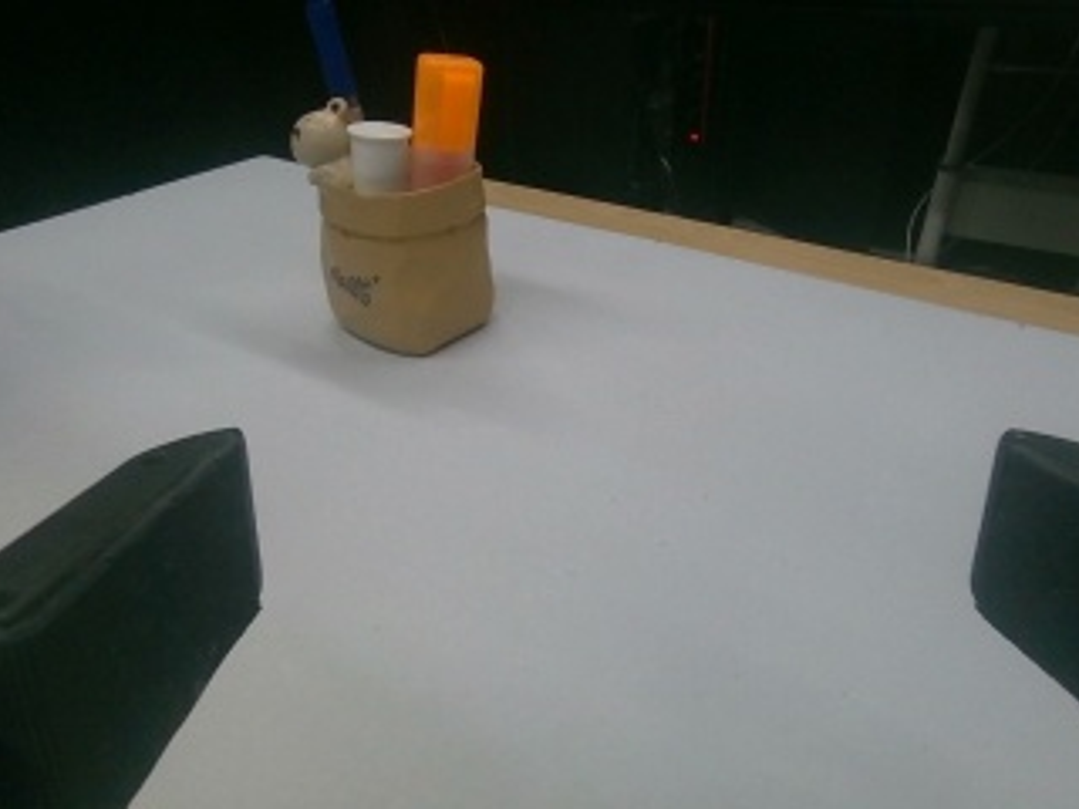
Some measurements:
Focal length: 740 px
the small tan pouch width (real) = 7.5cm.
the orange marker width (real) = 2.5cm.
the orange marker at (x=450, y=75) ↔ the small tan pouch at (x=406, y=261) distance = 7.7cm.
